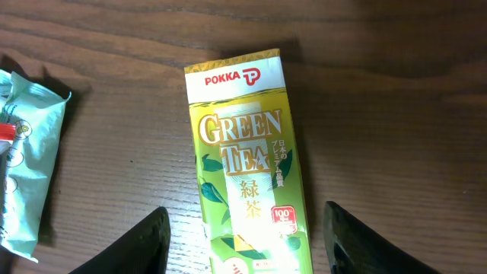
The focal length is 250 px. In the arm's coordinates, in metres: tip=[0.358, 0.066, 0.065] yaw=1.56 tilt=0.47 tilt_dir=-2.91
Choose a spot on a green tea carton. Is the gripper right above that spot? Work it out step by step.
Green tea carton: pixel (247, 163)
Spot straight below the gripper: (249, 203)
Offset right in the picture ≈ -0.001 m
Offset up in the picture ≈ 0.021 m
Picture right, in the arm's axes = (cos(yaw), sin(yaw)) = (cos(1.56), sin(1.56)) = (0.011, 1.000)
Picture up, in the arm's axes = (-sin(yaw), cos(yaw)) = (-1.000, 0.011)
Move = offset right · picture right + offset up · picture up = -0.001 · (0.011, 1.000) + 0.021 · (-1.000, 0.011) = (-0.021, -0.001) m
Target = tip + move = (0.358, 0.066) + (-0.021, -0.001) = (0.337, 0.065) m
Length of the move = √((-0.021)² + (-0.001)²) = 0.021 m
Lined up (within 0.02 m)? 0.021 ≥ 0.02, so no
